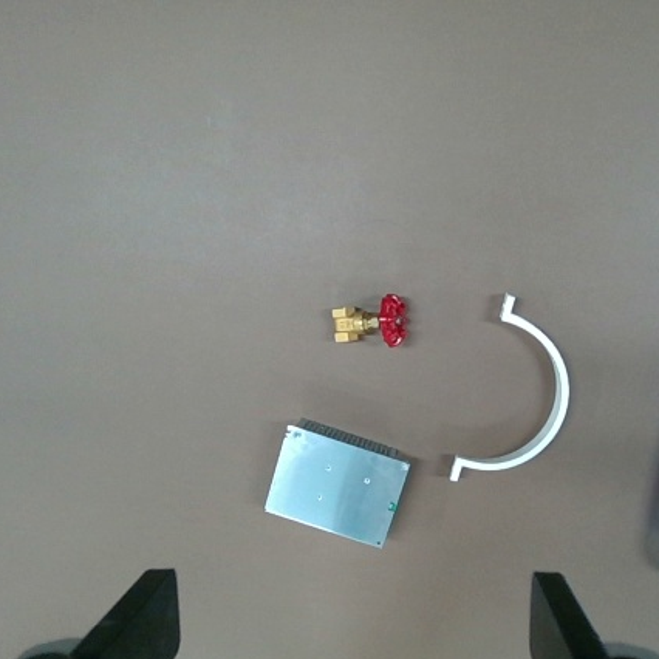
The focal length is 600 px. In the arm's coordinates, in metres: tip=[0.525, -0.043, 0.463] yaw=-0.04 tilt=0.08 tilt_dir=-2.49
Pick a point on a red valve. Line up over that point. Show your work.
Red valve: pixel (392, 317)
Where the gripper would land: (410, 374)
Error right in the image ≈ -0.015 m
Error up in the image ≈ 0.060 m
Image right, in the arm's axes = (cos(yaw), sin(yaw)) = (cos(-0.04), sin(-0.04)) = (0.999, -0.040)
Image up, in the arm's axes = (-sin(yaw), cos(yaw)) = (0.040, 0.999)
Move = error right * image right + error up * image up = -0.015 * (0.999, -0.040) + 0.060 * (0.040, 0.999) = (-0.013, 0.061) m
New position = tip + move = (0.525, -0.043) + (-0.013, 0.061) = (0.512, 0.018) m
Length of the move = sqrt((-0.013)^2 + 0.061^2) = 0.062 m
Lined up already (within 0.02 m)? 0.062 >= 0.02, so no
